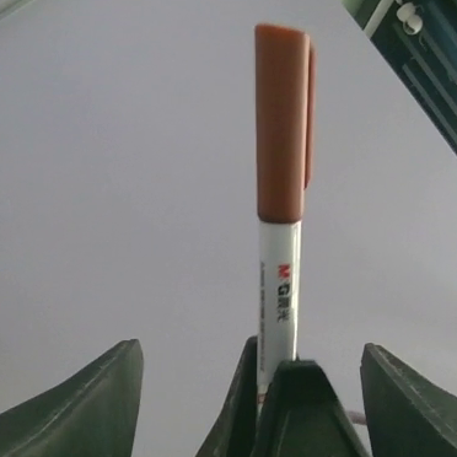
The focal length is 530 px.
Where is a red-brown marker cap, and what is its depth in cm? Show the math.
Location: (283, 42)
Edges: (284, 27), (287, 222)
Apparent span = sqrt((287 - 284)^2 + (222 - 27)^2) = 195 px
Actual span: about 4.1 cm
Distance = focal length * actual span / apparent span = 530 * 4.1 / 195 = 11.1 cm
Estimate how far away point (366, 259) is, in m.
0.824
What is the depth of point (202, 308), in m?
0.806
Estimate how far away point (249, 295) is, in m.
0.813
